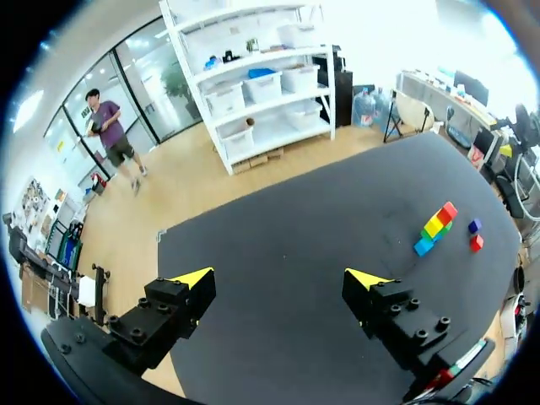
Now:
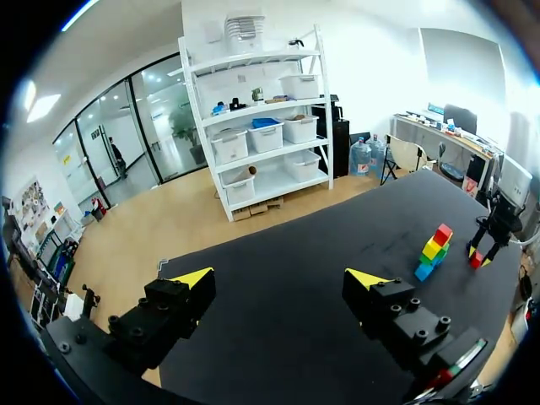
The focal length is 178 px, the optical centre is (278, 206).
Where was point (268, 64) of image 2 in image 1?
[263, 14]
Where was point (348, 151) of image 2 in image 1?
[351, 102]
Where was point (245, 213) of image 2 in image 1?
[244, 165]
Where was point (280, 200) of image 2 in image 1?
[280, 151]
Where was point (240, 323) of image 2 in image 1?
[241, 293]
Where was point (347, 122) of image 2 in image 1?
[350, 73]
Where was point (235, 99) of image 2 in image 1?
[229, 52]
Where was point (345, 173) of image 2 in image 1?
[348, 123]
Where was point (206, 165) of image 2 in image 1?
[202, 120]
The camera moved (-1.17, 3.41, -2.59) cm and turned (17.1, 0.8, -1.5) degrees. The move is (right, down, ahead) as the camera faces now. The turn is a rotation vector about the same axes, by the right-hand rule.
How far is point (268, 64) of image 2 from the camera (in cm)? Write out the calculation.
Match in image 1: (263, 14)
Lens distortion: too large to triangulate
Estimated depth ≈ 139.3 cm
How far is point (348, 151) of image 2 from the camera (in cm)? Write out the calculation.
Match in image 1: (351, 102)
Lens distortion: too large to triangulate
Estimated depth ≈ 188.8 cm
